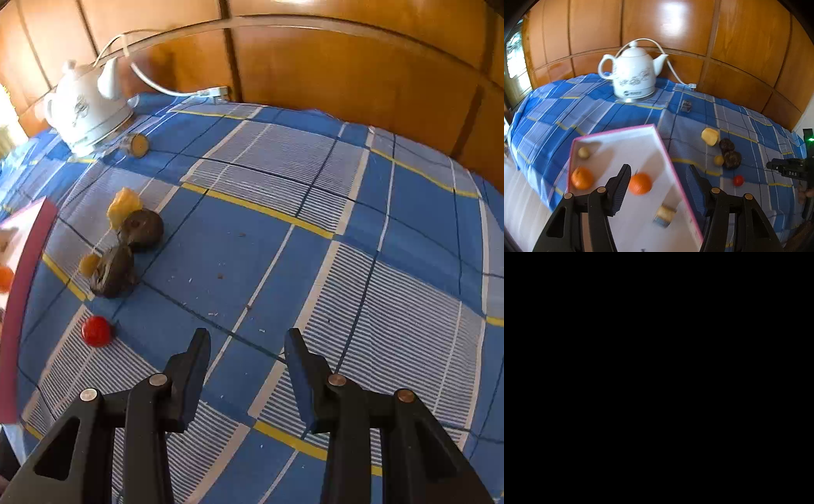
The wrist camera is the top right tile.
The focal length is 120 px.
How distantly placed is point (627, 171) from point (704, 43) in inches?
19.90

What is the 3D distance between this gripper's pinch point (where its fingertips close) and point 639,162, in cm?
10.5

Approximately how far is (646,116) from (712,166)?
21.4cm

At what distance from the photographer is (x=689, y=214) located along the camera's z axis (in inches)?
5.68

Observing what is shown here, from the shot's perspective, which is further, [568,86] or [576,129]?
[568,86]

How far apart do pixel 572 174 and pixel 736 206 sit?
23.0 centimetres

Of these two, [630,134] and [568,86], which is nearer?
[630,134]

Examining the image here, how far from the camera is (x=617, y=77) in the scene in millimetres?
323

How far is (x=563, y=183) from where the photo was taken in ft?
0.56

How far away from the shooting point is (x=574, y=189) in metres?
0.16

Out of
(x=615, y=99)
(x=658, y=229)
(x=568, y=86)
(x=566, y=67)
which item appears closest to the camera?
(x=658, y=229)

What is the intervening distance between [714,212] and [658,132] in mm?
237

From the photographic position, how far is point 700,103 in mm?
405

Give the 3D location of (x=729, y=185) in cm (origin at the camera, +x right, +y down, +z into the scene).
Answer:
(15.4, 10.8, 20.6)

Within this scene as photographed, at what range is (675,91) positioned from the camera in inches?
17.53

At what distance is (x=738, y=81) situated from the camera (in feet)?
1.32

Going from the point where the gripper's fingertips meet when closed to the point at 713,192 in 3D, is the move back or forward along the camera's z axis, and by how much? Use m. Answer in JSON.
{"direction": "back", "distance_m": 0.060}

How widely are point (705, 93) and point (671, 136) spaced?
1.175ft

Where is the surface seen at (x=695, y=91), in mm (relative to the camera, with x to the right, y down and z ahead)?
(165, -191, 481)

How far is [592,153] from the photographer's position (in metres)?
0.23

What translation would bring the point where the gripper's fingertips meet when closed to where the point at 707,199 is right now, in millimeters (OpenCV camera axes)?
(34, 9, -64)

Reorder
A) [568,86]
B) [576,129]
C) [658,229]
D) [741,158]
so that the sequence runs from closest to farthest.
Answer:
[658,229] → [741,158] → [576,129] → [568,86]

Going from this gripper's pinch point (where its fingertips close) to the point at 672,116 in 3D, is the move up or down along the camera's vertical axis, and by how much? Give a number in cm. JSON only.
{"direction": "up", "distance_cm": 8.5}

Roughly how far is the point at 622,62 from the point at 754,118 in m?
0.57

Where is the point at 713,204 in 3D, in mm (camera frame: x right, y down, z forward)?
(36, 46, 62)

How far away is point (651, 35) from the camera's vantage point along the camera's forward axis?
0.36m
